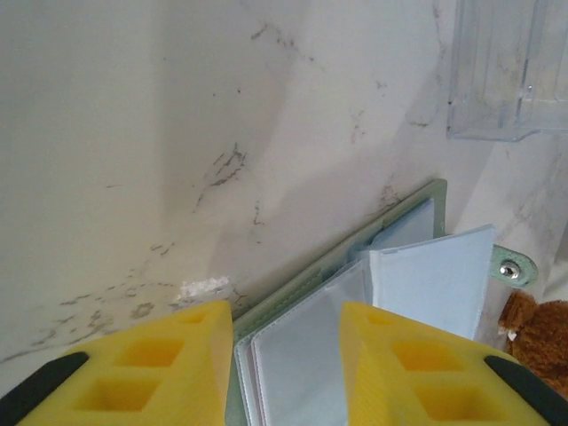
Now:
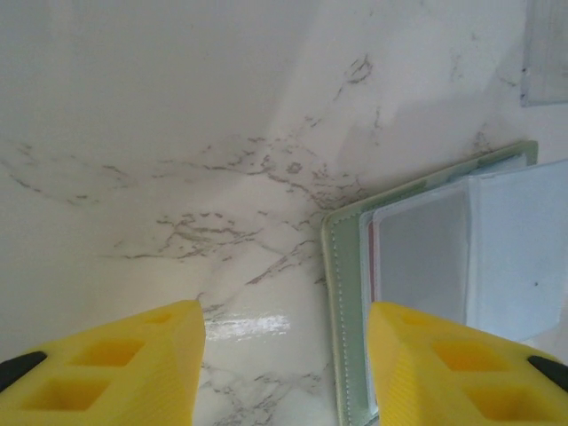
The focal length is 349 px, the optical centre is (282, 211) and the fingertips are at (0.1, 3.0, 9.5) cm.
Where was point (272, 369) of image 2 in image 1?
out of view
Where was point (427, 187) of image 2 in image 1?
[321, 275]
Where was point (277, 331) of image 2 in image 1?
out of view
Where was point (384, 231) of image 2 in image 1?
[267, 352]
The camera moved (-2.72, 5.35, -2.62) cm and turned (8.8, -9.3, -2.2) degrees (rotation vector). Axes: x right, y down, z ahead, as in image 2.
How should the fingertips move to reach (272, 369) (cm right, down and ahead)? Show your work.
In image 1: out of view, so can't triangulate
Depth by eye ≈ 12.6 cm
Right of the camera = (x − centre x) × depth / focal length = (272 − 282) × 12.6 / 349 = -0.4 cm
Down from the camera = (y − centre y) × depth / focal length = (369 − 211) × 12.6 / 349 = 5.7 cm
Offset = (right, down, depth) − fingertips = (-0.4, 5.7, 12.6) − (0.1, 3.0, 9.5) = (-0.5, 2.7, 3.1) cm
Would closing now pinch that exact spot? no
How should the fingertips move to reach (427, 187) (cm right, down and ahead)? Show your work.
In image 1: (321, 275)
Lens distortion: small
Corrected for the turn = (321, 275) rotated by (-8.8, 9.3, 2.2) degrees = (379, 338)
Shift in y = 338 − 187 = 151 px
Pixels from centre = 338 − 211 = 127 px
Depth = (focal length × move down − pixels from centre × move ahead) / shift = (349 × 5.35 − 127 × (-2.62)) / 151 = (1867.15 − (-332.74)) / 151 = 2199.89 / 151 = 14.6 cm
Right of the camera = (x − centre x) × depth / focal length = (427 − 282) × 14.6 / 349 = 6.1 cm
Down from the camera = (y − centre y) × depth / focal length = (187 − 211) × 14.6 / 349 = -1.0 cm
Offset = (right, down, depth) − fingertips = (6.1, -1.0, 14.6) − (0.1, 3.0, 9.5) = (6.0, -4.0, 5.1) cm
Would closing now pinch that exact spot? no
